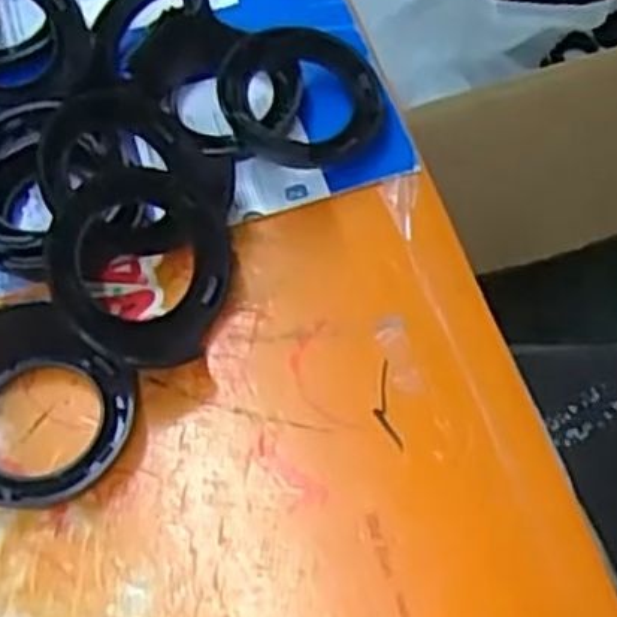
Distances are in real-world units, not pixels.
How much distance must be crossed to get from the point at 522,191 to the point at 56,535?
741 mm

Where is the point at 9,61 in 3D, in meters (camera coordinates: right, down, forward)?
(-0.122, -0.101, 0.425)

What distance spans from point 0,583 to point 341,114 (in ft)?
0.693

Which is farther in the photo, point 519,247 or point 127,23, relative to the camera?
point 519,247

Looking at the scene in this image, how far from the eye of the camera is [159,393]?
13.77 inches

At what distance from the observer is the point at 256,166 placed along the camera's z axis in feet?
1.280

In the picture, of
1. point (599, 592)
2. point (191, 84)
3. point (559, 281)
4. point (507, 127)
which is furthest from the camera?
point (559, 281)

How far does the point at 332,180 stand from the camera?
15.12 inches

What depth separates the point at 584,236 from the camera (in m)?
1.031

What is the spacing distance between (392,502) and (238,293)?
0.095m

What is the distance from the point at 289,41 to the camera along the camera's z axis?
1.296 ft

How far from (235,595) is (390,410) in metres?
0.077

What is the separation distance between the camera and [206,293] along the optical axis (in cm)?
35.7

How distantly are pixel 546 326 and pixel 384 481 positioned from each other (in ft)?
3.357

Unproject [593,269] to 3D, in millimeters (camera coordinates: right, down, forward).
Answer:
(358, -49, 1271)

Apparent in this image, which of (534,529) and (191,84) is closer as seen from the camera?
(534,529)

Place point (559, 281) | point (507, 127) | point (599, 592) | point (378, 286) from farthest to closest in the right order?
1. point (559, 281)
2. point (507, 127)
3. point (378, 286)
4. point (599, 592)

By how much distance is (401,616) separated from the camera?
0.302 m

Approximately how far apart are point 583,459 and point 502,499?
0.135 m

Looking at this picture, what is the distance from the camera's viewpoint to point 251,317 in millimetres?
361

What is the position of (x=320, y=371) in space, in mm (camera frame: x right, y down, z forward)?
(4, 21, 346)

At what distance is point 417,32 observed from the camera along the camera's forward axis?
1.004 m

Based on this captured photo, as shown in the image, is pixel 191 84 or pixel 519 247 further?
pixel 519 247
